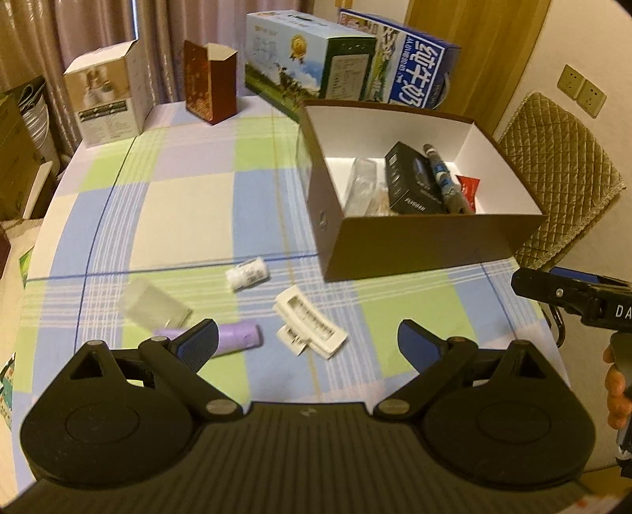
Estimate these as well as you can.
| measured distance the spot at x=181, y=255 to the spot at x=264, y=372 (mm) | 186 |
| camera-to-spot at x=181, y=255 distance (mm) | 363 |
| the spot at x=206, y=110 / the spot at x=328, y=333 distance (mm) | 474 |
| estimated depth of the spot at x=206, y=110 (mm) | 509 |
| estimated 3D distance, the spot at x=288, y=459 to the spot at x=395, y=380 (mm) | 295 |
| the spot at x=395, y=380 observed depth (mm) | 301 |
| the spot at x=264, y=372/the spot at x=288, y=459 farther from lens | spot at x=264, y=372 |
